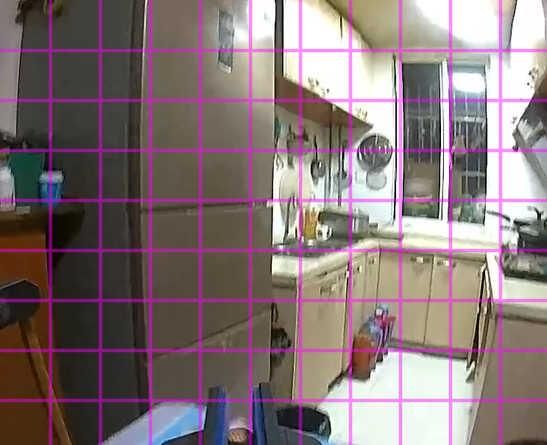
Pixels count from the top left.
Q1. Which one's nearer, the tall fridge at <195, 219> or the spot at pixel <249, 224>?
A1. tall fridge at <195, 219>

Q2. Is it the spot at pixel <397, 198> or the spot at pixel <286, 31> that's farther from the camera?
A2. spot at pixel <397, 198>

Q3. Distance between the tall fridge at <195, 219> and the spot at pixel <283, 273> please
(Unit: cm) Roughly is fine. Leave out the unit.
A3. 86

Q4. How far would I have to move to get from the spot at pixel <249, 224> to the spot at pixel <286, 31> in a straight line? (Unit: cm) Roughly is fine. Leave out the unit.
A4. 118

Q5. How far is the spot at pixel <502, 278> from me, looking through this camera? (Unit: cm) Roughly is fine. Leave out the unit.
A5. 195

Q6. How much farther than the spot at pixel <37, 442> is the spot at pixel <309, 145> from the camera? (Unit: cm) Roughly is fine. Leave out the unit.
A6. 235

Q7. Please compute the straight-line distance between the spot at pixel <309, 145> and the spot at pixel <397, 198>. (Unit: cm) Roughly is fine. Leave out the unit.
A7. 88

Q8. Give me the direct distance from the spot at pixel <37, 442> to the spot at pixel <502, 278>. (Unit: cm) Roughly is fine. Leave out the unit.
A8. 201

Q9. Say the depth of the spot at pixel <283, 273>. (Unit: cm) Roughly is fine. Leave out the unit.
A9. 192

